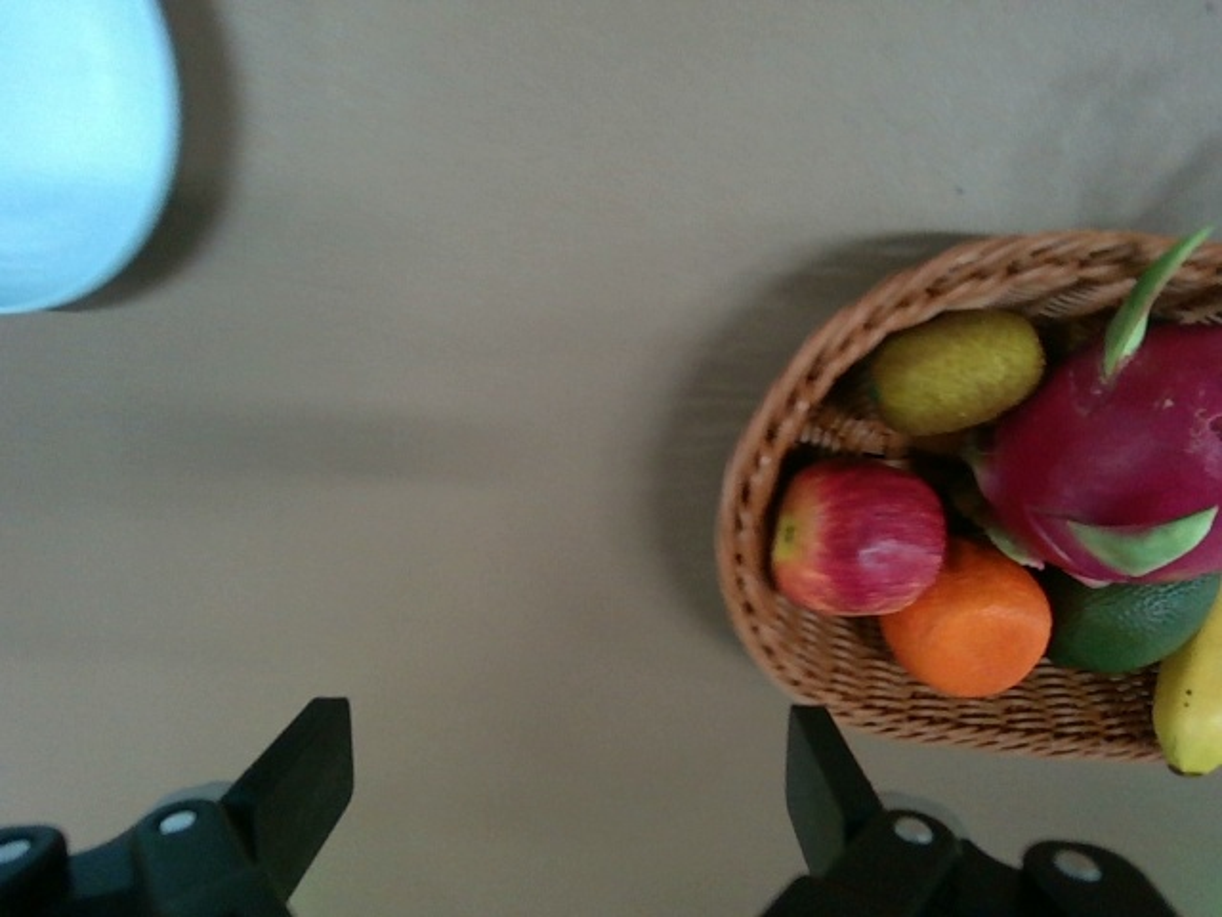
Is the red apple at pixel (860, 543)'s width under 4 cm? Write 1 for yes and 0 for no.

0

